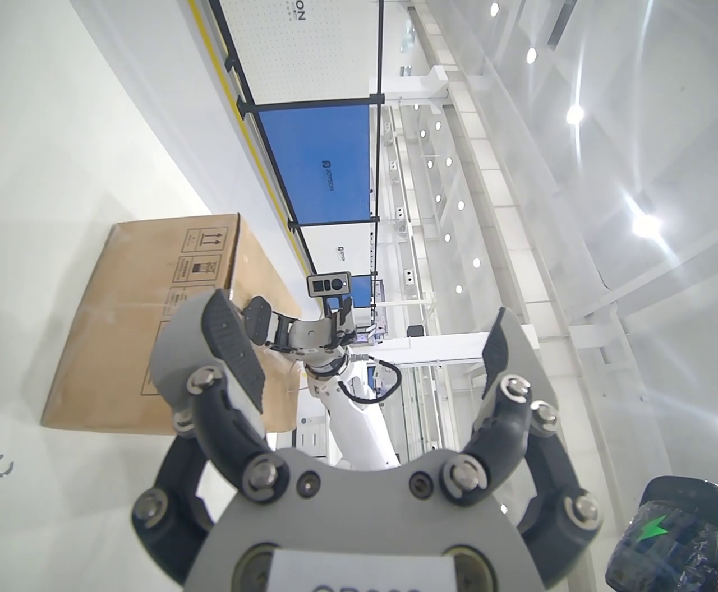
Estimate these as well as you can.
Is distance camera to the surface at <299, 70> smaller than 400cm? Yes
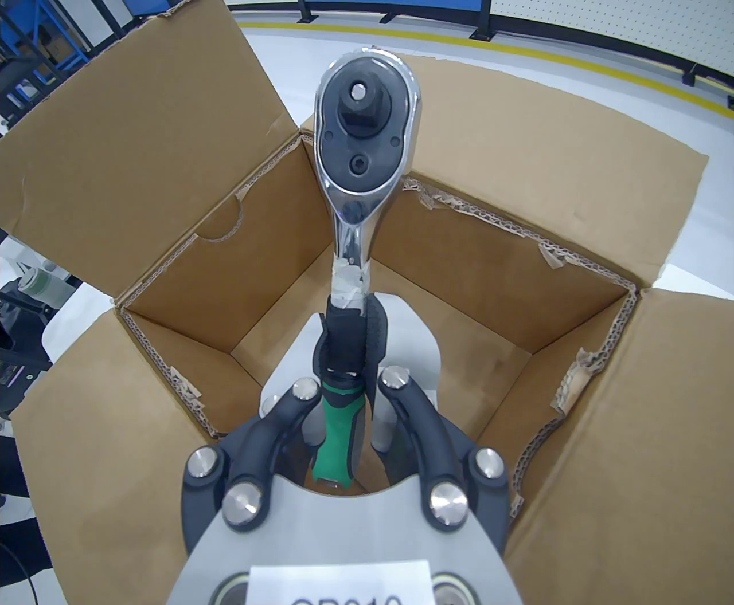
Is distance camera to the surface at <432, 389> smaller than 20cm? Yes
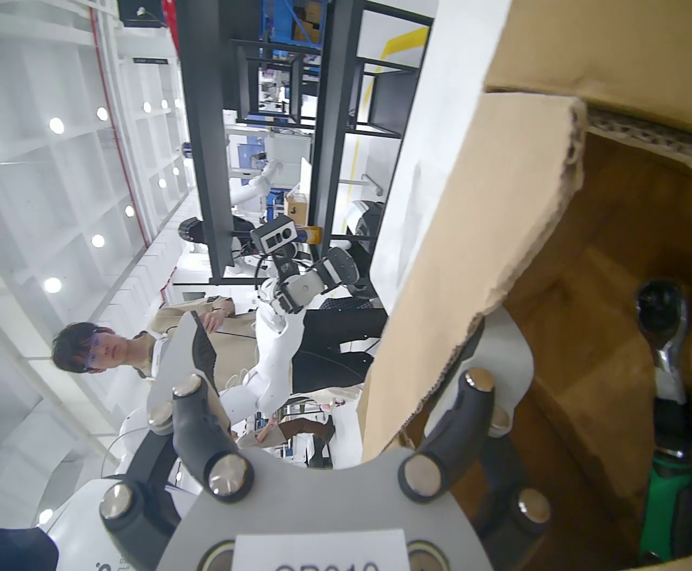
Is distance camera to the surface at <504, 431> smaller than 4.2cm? No
